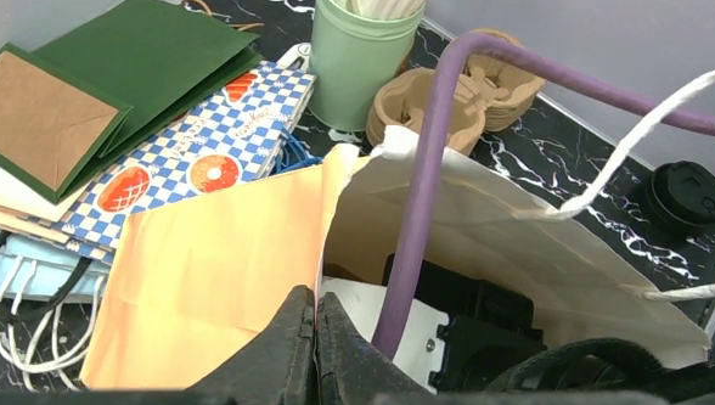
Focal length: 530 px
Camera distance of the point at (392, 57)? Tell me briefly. Depth: 54.8cm.
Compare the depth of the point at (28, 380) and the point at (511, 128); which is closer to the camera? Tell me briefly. The point at (28, 380), it seems.
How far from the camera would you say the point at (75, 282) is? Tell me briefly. That's 42.6cm.
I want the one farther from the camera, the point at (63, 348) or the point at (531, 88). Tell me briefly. The point at (531, 88).
